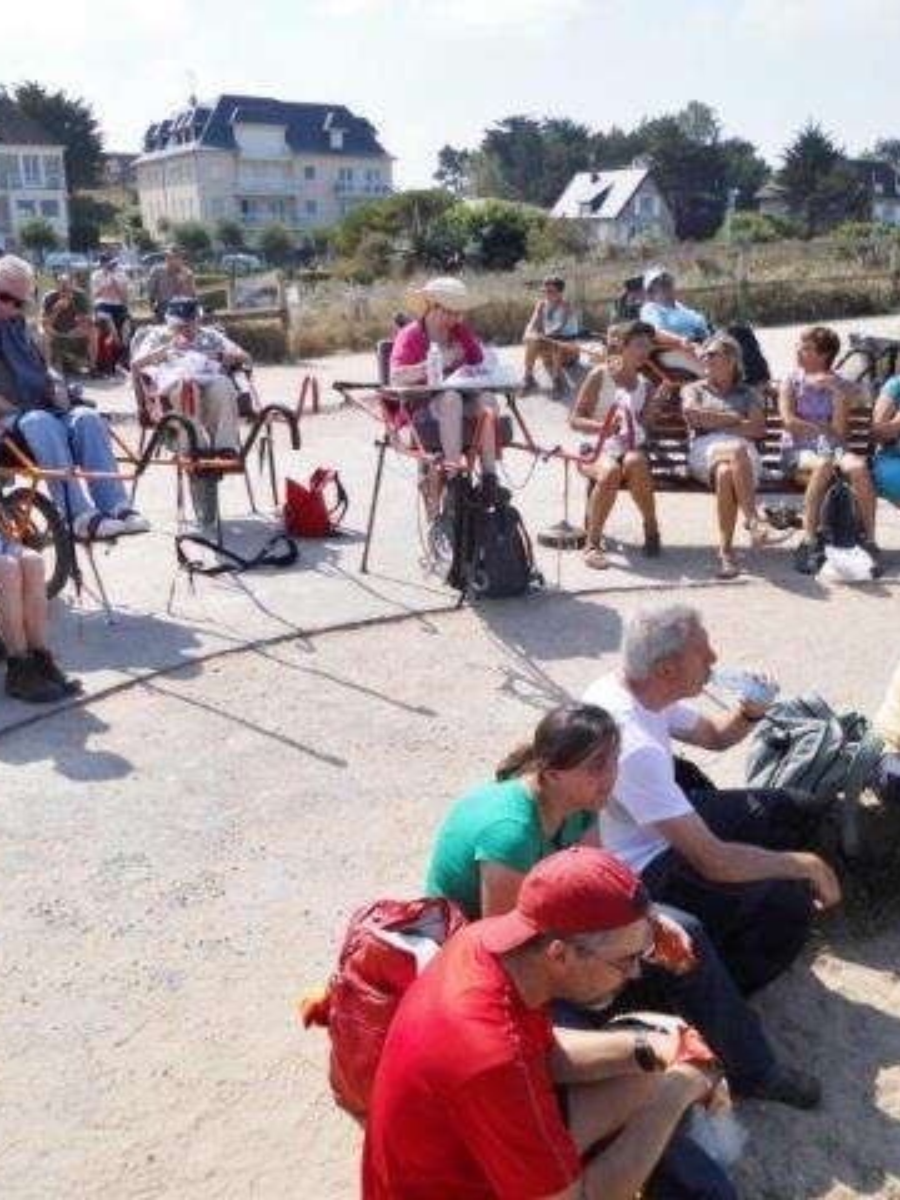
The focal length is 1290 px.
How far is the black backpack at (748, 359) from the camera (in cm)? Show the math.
Edge pixels: (736, 322), (762, 388)
Physical span ≈ 44.4 cm
Apparent span = √((762 − 736)² + (388 − 322)²) = 71 px
Distance from the camera = focal length × physical span / apparent span = 1290 × 44.4 / 71 = 806.7 cm
